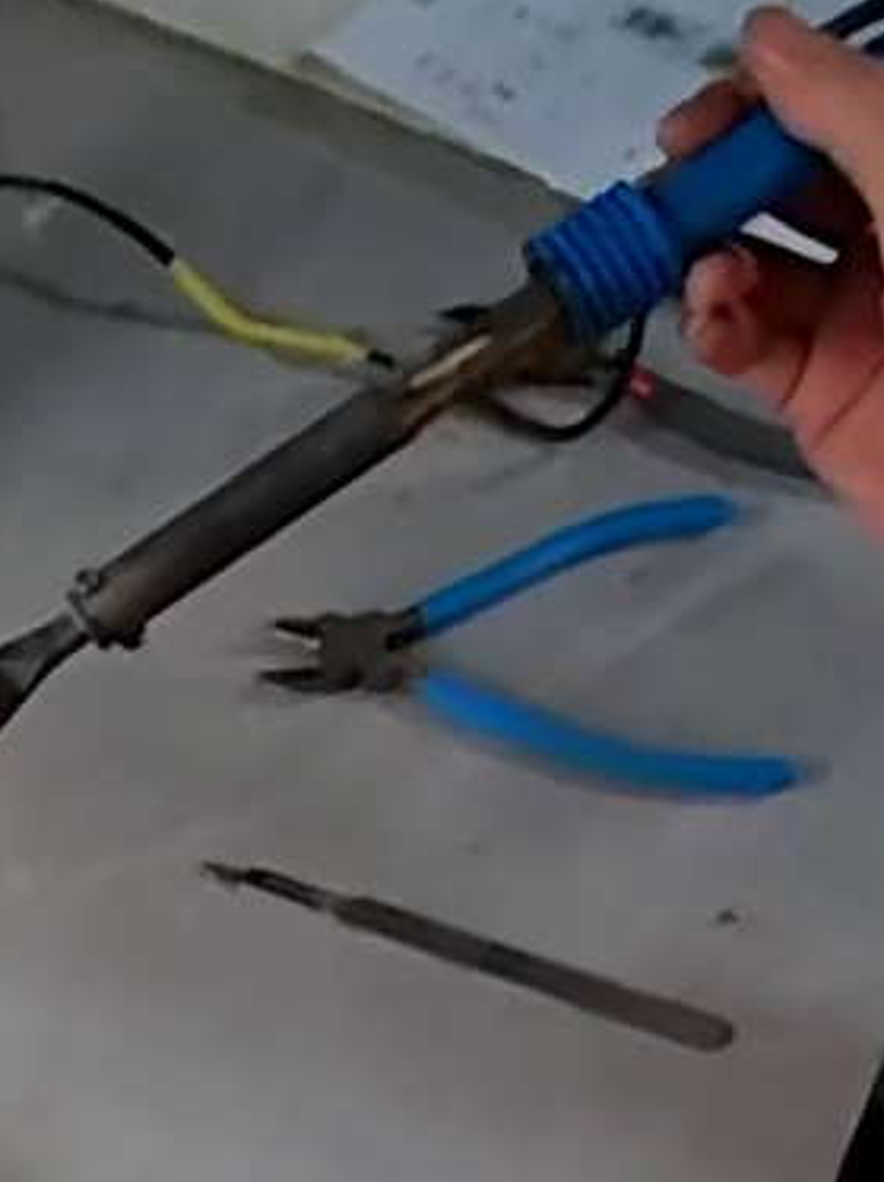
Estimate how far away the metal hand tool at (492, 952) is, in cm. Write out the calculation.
Edges: (203, 862), (731, 1041)
Actual size across the view ≈ 14.7 cm
Size in the image = √((731 − 203)² + (1041 − 862)²) = 558 px
Focal length ≈ 1840 px
Distance from the camera = focal length × actual size / size in the image = 1840 × 14.7 / 558 = 48.5 cm
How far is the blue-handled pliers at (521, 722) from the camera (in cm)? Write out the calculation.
Edges: (272, 630), (739, 516)
Actual size across the view ≈ 14.2 cm
Size in the image = √((739 − 272)² + (630 − 516)²) = 481 px
Distance from the camera = focal length × actual size / size in the image = 1840 × 14.2 / 481 = 54.3 cm
